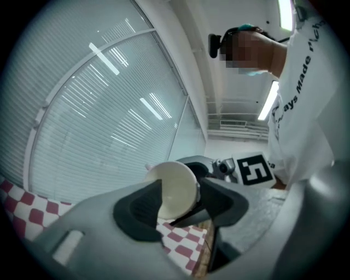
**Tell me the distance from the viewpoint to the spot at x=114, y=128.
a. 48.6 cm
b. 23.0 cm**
a

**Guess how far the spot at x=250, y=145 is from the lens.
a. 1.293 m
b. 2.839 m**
b

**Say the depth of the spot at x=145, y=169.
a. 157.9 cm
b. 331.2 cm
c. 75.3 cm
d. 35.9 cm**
c

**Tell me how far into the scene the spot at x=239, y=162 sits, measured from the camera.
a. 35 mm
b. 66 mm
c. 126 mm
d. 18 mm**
c

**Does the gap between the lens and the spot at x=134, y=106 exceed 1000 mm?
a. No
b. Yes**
a

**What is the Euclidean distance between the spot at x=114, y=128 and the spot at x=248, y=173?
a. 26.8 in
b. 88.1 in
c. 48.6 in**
a

